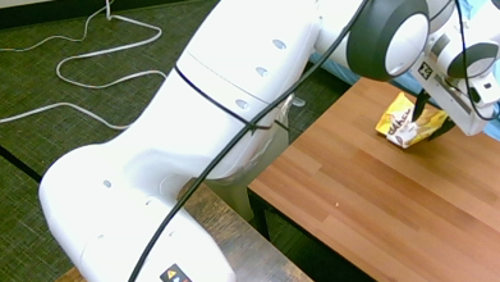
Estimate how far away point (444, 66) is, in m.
0.855
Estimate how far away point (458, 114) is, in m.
1.005
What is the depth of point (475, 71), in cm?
86.2
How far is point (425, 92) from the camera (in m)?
1.074
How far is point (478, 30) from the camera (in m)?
0.845
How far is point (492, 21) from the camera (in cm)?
85.4
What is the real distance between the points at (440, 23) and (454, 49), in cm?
20.7
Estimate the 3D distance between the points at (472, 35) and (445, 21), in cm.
21.5
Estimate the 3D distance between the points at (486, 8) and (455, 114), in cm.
23.6
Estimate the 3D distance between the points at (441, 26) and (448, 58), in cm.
20.3
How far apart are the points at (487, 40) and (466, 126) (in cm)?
21.3
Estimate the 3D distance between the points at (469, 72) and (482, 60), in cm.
2.9
